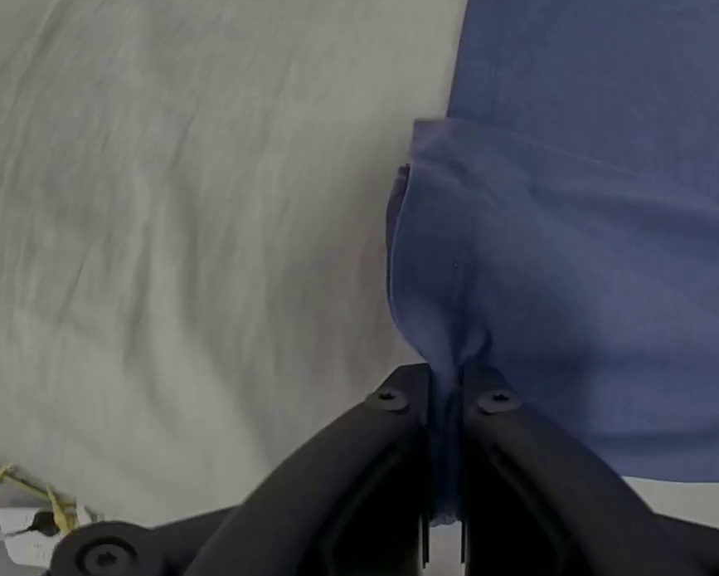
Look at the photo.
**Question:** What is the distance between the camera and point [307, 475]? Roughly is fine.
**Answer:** Roughly 8 centimetres.

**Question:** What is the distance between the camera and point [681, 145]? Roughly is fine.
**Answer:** Roughly 18 centimetres.

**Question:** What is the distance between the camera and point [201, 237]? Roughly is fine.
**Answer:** Roughly 18 centimetres.

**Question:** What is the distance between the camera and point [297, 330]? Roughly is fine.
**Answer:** Roughly 17 centimetres.

